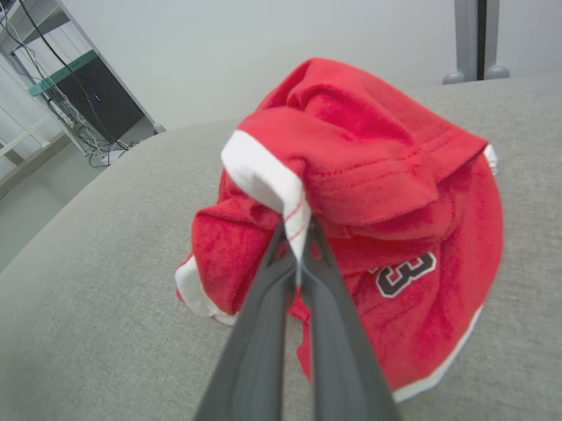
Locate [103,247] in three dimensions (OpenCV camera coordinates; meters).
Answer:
(-0.194, 0.041, 0.328)

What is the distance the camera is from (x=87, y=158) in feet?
7.113

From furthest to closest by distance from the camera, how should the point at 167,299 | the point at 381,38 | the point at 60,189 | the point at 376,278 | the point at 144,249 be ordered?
the point at 60,189
the point at 381,38
the point at 144,249
the point at 167,299
the point at 376,278

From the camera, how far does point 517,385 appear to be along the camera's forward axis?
4.24 inches

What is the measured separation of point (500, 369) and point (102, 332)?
0.271 m

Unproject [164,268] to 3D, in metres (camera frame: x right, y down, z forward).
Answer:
(-0.100, 0.050, 0.255)

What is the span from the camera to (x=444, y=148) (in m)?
0.125

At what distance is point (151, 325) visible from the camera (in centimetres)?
21.9

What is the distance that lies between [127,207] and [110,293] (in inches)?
5.41

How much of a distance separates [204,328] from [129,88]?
106.3cm

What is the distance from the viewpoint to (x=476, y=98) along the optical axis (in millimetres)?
253

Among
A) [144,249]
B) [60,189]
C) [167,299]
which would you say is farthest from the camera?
[60,189]

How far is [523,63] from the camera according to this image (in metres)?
0.445

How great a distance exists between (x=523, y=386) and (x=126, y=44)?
108.5cm

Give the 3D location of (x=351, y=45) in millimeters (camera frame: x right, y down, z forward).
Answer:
(142, -333, 565)

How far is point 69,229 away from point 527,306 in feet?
1.629

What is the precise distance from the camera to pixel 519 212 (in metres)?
0.153

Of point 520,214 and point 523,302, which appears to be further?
point 520,214

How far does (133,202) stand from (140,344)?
216mm

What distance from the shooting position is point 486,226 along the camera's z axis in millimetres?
142

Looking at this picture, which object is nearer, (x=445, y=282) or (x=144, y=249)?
(x=445, y=282)

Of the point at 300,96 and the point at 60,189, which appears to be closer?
the point at 300,96

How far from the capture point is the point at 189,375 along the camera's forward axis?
18.0cm
